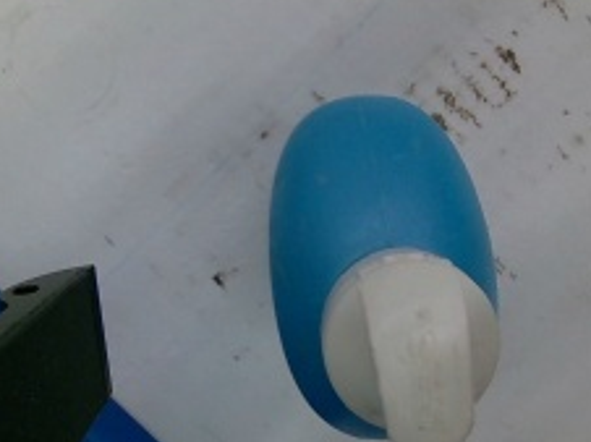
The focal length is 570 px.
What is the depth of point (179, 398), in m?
0.30
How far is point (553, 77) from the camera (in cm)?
27.8
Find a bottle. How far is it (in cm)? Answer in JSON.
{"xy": [383, 278], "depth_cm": 10.0}
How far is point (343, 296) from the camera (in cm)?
10.4
